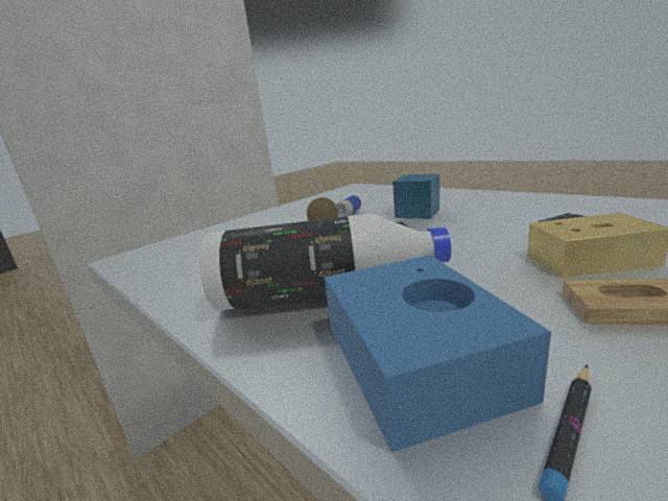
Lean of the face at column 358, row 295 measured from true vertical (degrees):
90°
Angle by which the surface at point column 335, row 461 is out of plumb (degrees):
90°
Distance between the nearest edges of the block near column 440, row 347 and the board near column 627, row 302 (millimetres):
75 millimetres
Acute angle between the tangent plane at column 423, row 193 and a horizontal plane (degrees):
90°
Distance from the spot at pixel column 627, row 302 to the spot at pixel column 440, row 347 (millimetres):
157 millimetres
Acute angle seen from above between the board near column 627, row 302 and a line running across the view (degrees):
11°
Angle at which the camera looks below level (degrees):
20°
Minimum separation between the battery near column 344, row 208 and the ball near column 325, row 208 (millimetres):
22 millimetres
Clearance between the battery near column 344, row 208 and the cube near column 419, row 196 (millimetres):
66 millimetres
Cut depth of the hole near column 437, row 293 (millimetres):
15 millimetres
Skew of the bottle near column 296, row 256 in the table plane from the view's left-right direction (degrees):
2°
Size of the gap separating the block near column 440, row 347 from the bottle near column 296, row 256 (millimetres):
13 millimetres
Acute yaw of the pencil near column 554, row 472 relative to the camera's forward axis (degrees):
43°
